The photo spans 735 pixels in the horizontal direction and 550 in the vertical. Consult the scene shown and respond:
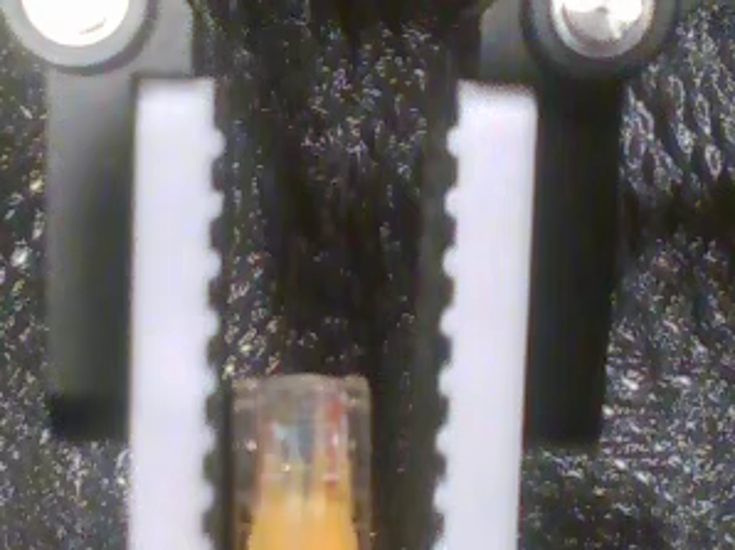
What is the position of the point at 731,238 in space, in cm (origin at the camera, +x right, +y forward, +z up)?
(9.3, 39.1, 0.9)

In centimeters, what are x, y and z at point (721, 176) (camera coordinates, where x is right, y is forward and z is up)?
(9.1, 39.4, 2.5)

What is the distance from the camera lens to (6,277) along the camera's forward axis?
400mm

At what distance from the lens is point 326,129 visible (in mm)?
402

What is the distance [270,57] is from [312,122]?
21mm

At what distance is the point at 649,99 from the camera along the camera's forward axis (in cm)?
39.9

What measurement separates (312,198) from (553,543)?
0.360 ft

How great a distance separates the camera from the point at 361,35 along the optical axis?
40.5 cm

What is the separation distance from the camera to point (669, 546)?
1.241 feet

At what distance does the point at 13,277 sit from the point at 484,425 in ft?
0.969

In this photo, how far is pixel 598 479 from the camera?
1.254ft

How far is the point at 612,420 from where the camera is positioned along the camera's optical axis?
385 millimetres

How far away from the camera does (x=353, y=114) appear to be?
40.2cm

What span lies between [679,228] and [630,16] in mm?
286

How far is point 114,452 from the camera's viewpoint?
39.3cm

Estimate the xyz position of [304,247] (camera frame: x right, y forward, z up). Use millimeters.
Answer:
(-17, 396, 7)
